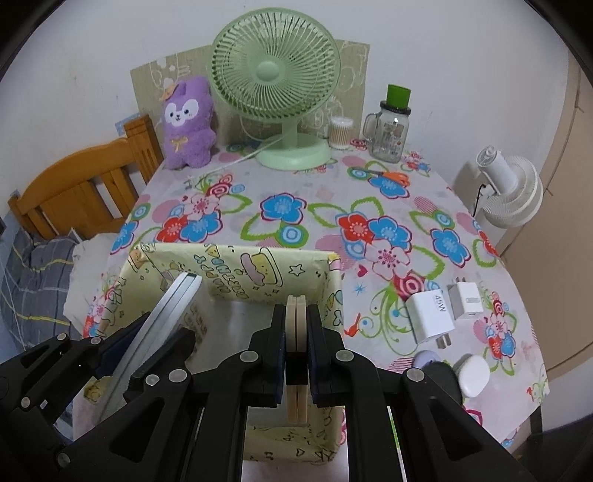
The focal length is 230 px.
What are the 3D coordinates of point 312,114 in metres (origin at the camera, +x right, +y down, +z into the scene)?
(0.047, -0.360, 0.507)

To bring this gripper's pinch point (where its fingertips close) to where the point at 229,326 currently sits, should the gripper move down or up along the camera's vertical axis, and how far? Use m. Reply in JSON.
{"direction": "down", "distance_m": 0.042}

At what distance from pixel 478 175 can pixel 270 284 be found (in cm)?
94.5

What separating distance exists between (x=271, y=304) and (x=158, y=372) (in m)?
0.165

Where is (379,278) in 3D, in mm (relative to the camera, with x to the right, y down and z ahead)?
(109, 31, 278)

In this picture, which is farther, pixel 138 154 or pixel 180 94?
pixel 138 154

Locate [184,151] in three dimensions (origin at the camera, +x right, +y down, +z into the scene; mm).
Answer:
(-245, -230, 430)

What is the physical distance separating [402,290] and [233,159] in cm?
44.2

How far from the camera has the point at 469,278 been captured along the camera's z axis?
0.271m

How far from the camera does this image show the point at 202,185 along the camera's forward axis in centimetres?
41.9

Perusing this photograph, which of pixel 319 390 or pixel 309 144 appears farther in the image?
pixel 309 144

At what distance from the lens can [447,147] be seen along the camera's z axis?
57.6cm

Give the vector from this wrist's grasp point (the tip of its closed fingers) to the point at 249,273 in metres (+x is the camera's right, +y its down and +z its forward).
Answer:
(-0.042, -0.019, 0.075)

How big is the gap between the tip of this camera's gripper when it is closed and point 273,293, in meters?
0.096

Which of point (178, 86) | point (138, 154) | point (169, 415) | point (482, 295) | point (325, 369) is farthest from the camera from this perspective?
point (138, 154)

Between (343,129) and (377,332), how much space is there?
0.447 meters

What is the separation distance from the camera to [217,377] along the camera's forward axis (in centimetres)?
6.5

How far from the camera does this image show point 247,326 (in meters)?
0.233

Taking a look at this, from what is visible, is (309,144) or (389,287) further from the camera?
(309,144)

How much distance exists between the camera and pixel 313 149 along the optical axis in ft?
1.506

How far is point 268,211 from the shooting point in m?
0.361

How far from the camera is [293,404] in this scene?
10.1 centimetres

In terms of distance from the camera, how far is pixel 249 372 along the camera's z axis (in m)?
0.071

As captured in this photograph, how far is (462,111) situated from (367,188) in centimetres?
51.4

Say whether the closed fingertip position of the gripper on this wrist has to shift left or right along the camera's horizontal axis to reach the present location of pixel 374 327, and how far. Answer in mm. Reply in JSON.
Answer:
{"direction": "right", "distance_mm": 88}

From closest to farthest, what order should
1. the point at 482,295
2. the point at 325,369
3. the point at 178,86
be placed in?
the point at 325,369 → the point at 482,295 → the point at 178,86

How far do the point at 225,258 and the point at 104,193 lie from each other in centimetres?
72.3
